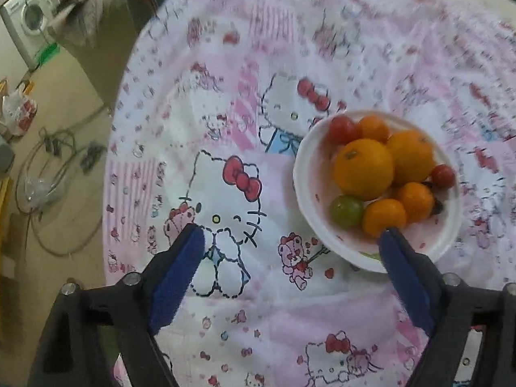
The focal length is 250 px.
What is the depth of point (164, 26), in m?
0.30
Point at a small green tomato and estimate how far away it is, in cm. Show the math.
Location: (346, 211)
Opposite edges: (329, 207), (362, 217)
Size in pixels = sqrt((362 - 329)^2 + (217 - 207)^2) = 34 px
Real size: about 3.4 cm
Depth = focal length * real size / size in pixels = 250 * 3.4 / 34 = 25.0 cm
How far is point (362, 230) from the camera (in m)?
0.24
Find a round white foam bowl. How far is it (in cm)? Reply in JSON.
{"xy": [310, 193], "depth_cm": 24.3}
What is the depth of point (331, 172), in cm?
26.9
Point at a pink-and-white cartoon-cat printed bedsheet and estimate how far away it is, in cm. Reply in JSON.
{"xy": [249, 63], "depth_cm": 33.7}
